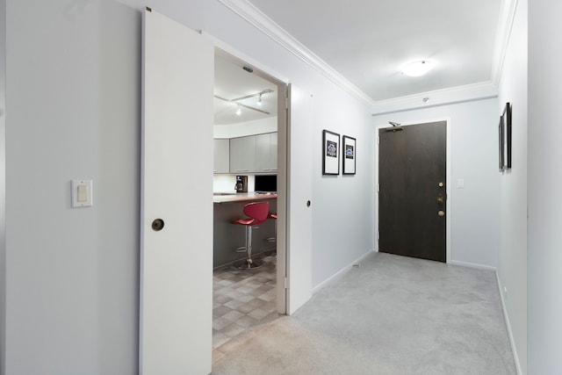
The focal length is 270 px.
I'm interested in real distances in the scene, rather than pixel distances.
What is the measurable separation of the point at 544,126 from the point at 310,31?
181 centimetres

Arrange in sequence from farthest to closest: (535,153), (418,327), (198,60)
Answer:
(418,327), (198,60), (535,153)

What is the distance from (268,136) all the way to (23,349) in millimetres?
4982

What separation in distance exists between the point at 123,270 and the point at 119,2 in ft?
4.18

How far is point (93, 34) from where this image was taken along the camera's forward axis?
1200mm

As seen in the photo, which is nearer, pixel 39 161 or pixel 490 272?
pixel 39 161

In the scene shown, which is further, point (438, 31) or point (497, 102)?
point (497, 102)

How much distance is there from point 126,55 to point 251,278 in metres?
2.70

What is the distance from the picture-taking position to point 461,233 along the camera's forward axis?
374 cm

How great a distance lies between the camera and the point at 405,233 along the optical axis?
163 inches

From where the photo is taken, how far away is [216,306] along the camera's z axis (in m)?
2.60

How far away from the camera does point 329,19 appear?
2.15 meters

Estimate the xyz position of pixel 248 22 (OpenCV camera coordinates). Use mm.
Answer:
(-241, -1208, 1992)

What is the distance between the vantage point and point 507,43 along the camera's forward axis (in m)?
2.20

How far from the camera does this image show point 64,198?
114 centimetres

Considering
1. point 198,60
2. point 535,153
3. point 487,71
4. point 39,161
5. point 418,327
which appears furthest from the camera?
point 487,71

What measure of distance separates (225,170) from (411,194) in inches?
160

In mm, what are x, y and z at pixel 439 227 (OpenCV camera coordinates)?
(2263, 577, 3889)

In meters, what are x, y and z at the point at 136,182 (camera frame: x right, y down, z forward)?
(-0.72, -0.03, 1.36)

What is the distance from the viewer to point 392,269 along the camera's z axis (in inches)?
142

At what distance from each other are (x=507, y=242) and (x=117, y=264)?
288 centimetres

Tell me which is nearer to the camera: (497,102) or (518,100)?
(518,100)

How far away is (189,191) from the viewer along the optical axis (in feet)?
4.99
